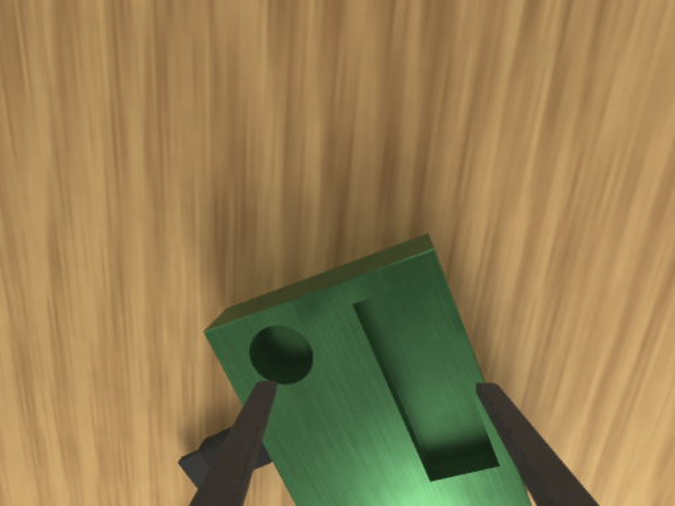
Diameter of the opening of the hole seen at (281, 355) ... 28 mm
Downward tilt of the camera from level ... 73°
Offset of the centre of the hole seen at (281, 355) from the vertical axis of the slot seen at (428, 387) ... 63 mm
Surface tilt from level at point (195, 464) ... 2°
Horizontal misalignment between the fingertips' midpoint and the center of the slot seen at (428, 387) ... 27 mm
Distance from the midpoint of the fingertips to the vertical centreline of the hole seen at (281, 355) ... 41 mm
